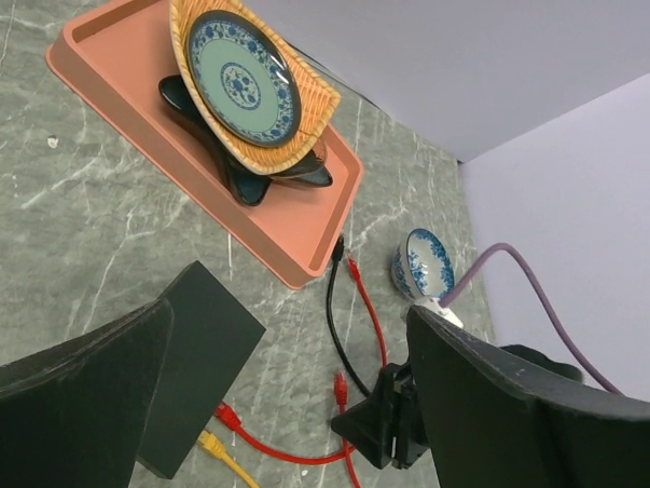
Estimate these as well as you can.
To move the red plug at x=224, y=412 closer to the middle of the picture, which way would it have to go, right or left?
right
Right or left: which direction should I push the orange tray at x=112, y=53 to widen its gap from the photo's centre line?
left
